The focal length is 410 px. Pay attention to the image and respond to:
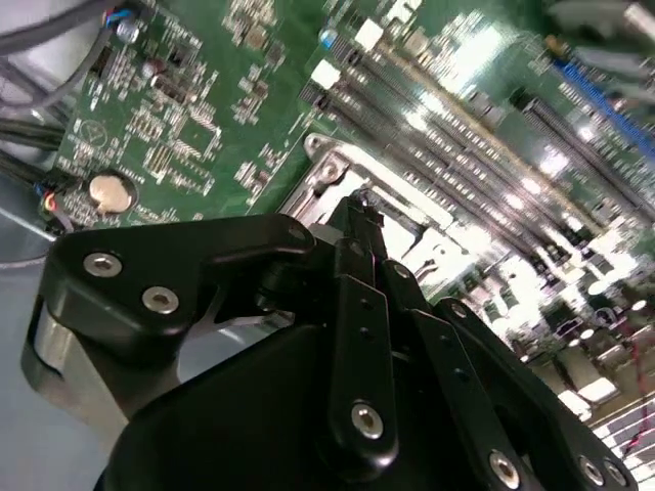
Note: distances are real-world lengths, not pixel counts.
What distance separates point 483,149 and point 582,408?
158 millimetres

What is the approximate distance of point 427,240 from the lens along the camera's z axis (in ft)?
0.65

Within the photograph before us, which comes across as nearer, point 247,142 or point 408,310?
point 408,310

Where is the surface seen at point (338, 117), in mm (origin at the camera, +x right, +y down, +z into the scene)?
(5, -54, 174)

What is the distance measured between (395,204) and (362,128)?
3.9 cm

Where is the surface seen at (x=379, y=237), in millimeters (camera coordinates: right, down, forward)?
(19, -2, 147)

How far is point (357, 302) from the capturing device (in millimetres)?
93

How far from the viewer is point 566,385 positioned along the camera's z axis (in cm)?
22.1

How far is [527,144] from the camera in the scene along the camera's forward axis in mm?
178

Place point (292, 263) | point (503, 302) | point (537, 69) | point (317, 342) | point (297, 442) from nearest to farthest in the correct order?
point (297, 442), point (317, 342), point (292, 263), point (537, 69), point (503, 302)

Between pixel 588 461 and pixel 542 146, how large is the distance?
5.42 inches

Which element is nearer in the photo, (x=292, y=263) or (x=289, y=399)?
(x=289, y=399)

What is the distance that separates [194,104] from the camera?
0.579 ft

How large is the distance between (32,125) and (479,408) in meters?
0.23

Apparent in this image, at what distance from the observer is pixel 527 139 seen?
17.7cm

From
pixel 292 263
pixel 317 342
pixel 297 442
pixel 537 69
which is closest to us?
pixel 297 442

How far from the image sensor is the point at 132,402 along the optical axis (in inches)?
2.60

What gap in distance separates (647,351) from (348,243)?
19.8 cm

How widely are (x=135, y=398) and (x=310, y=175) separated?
13.4 cm

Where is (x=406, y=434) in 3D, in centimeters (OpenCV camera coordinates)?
(1.5, 3.5, 7.4)

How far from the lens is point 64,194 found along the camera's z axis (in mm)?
189

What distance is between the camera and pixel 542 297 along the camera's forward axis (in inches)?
8.71

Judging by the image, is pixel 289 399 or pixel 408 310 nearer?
pixel 289 399
